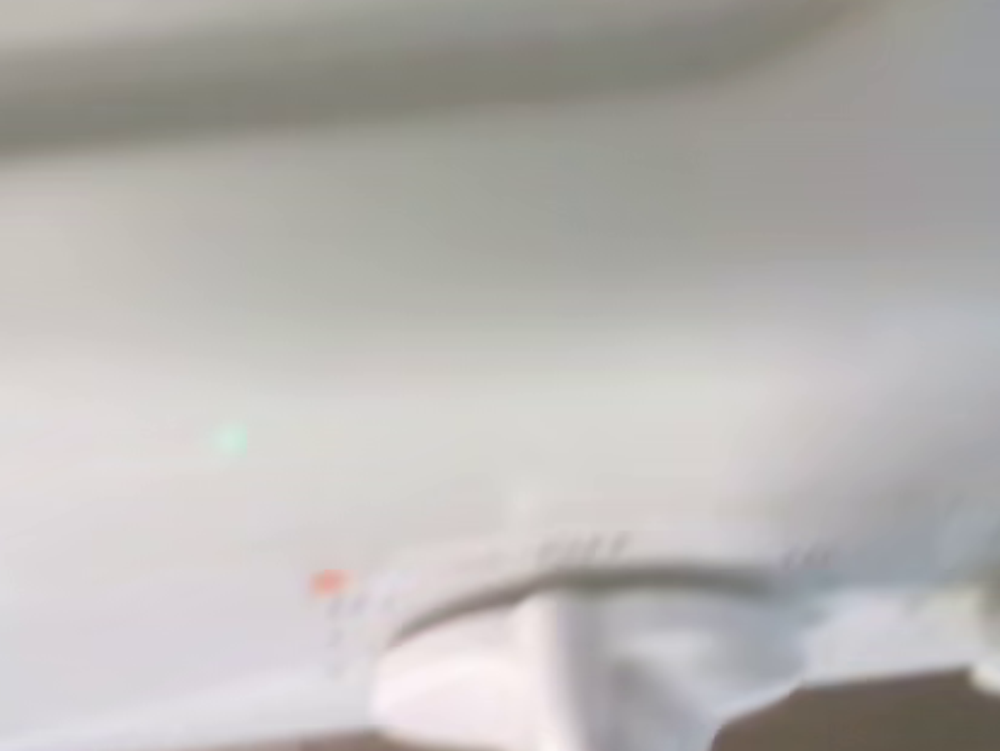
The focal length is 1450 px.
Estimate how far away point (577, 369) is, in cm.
11.9
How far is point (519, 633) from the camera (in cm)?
15.0
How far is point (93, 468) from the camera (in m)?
0.122
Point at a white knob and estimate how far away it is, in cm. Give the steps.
Location: (604, 694)
Edges: (376, 694), (785, 694)
Size in the image = 785 − 376 = 409 px
True size ≈ 4.6 cm
Distance = focal length × true size / size in the image = 1450 × 4.6 / 409 = 16.3 cm
